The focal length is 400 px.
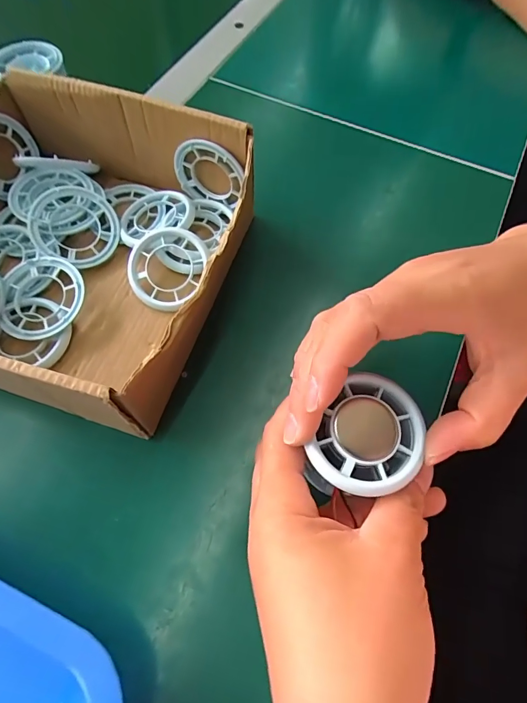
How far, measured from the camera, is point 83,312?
26.9 cm

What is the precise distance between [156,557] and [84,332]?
14.6 centimetres

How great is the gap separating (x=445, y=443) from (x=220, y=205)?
0.224 metres

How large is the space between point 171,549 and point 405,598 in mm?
124

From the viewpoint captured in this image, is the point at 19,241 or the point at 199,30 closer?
the point at 19,241

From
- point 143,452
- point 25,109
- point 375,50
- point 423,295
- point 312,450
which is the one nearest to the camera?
point 423,295

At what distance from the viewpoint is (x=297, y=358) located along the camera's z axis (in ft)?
0.630

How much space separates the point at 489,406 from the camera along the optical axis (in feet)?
0.555

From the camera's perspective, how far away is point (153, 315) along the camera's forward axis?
270 millimetres

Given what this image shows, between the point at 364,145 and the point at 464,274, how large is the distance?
0.272 m

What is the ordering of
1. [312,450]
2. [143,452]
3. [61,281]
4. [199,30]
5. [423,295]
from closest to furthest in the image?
[423,295]
[312,450]
[143,452]
[61,281]
[199,30]

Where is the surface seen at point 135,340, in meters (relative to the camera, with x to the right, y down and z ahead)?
(-0.084, -0.007, 0.261)

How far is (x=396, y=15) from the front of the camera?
20.37 inches

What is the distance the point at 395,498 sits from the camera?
0.175 m

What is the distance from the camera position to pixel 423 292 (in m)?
0.153

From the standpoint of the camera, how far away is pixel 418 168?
0.372 meters

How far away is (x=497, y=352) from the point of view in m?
0.167

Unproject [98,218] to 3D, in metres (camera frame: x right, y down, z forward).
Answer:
(-0.119, -0.096, 0.285)

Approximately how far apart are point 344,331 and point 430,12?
578 millimetres

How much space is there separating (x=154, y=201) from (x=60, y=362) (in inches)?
5.42

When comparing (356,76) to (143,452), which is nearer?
(143,452)

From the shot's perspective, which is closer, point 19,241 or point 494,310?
point 494,310

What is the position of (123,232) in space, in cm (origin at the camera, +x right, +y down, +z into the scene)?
(-10.0, -8.5, 28.5)
